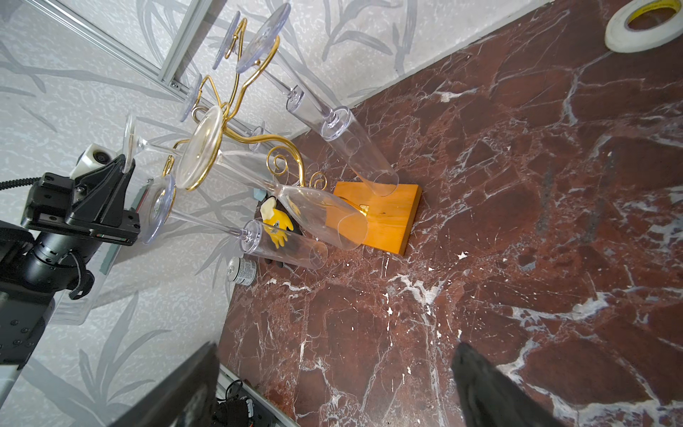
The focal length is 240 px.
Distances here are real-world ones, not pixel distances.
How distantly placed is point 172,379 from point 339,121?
26.3 centimetres

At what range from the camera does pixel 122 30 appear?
2.072 ft

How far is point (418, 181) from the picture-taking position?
0.448m

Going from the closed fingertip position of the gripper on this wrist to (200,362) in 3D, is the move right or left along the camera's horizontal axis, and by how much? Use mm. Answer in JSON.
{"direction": "left", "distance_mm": 47}

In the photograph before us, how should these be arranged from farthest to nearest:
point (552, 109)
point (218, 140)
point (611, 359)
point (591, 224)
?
point (552, 109), point (591, 224), point (611, 359), point (218, 140)

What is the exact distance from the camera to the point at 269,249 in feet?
1.074

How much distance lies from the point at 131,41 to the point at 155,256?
1.844ft

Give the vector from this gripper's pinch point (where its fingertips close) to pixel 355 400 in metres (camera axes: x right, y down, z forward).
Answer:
(0.036, 0.236, 0.300)

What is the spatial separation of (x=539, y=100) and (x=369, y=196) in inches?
11.65

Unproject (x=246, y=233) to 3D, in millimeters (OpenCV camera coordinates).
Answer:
(-117, 23, 322)

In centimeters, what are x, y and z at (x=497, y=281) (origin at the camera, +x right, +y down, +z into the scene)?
(21.7, 8.2, 31.6)

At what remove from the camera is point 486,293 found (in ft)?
1.050

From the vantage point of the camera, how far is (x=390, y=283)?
42.0cm

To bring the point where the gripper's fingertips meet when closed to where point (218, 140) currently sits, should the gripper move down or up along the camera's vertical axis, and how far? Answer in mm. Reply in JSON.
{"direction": "up", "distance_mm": 103}

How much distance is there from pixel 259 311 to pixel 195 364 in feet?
2.082

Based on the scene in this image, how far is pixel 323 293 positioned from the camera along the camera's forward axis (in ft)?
1.713

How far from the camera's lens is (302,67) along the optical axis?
2.101 ft

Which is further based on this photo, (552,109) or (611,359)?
(552,109)

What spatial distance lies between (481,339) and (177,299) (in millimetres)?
812

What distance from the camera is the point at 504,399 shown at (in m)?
0.067

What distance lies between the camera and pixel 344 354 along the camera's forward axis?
43.7cm

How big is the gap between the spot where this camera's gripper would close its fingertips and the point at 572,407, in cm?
30.8

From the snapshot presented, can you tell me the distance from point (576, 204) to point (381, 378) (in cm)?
34.6

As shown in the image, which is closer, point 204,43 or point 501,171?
point 501,171

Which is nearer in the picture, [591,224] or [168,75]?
[591,224]

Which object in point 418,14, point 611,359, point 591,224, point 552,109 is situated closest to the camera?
point 611,359

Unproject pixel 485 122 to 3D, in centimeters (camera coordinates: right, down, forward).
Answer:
(25.1, -14.2, 39.6)
